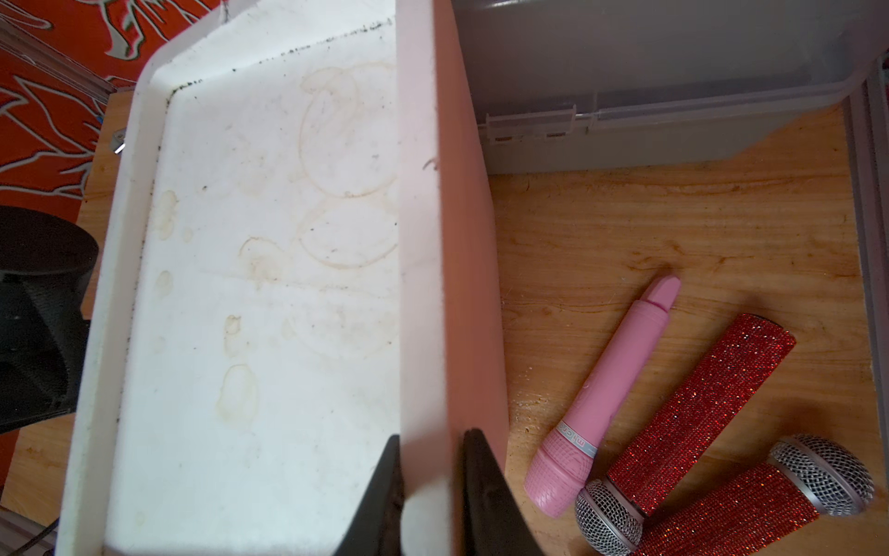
Relative to the gripper, how far over to the left or right is the red glittery cylinder at (x=754, y=344) in centimetres? right by 26.3
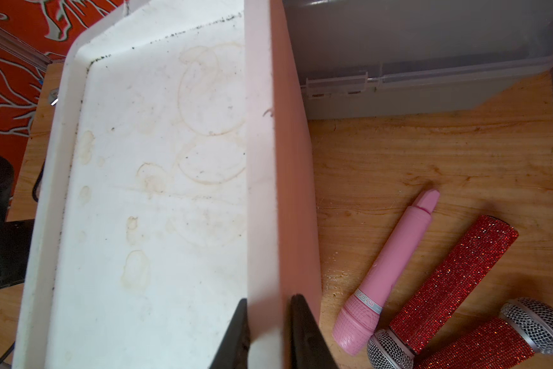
Relative to the gripper, how far over to the left or right is the red glittery cylinder at (x=490, y=236) in centimetres? right by 26.3
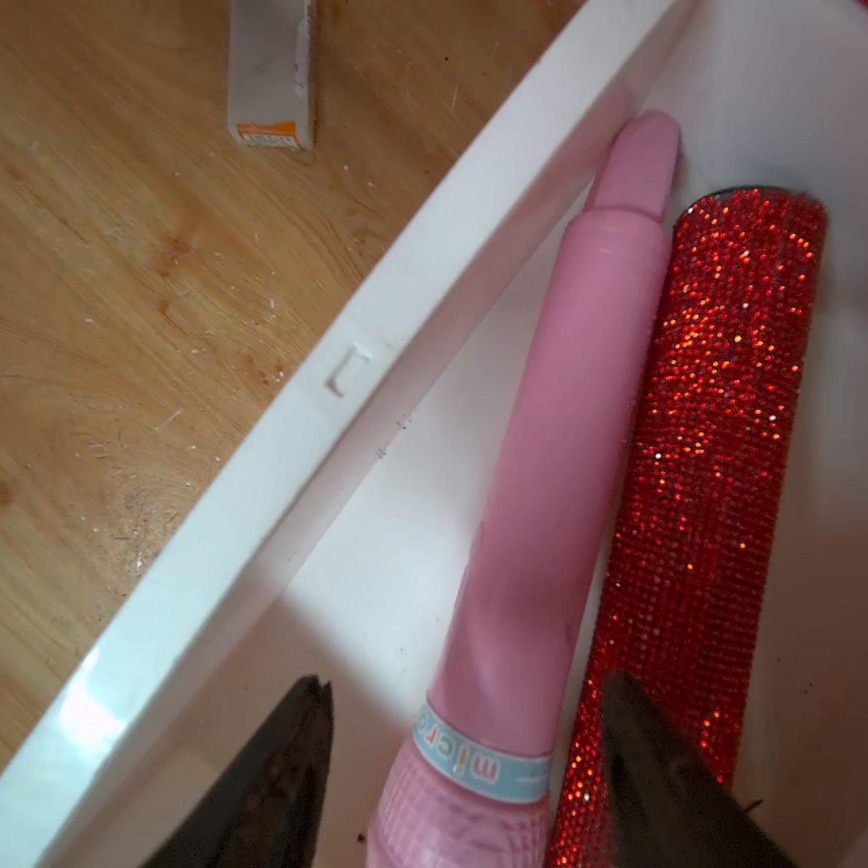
Relative to the gripper, how far over to the left or right is the red glittery cylinder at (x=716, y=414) in centimetres? right by 6.3
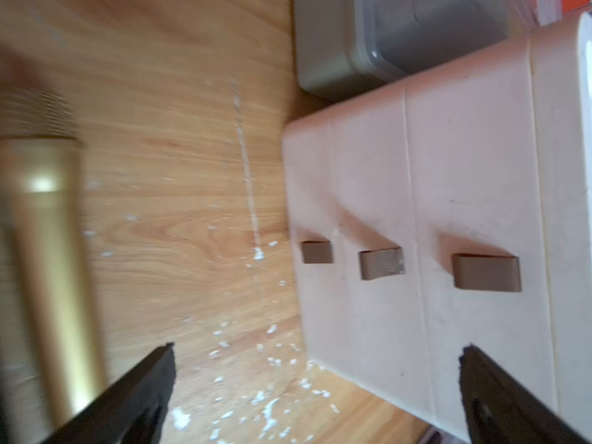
Relative to the gripper, how far over to the left or right is the gold microphone in centimetres? left by 15.2
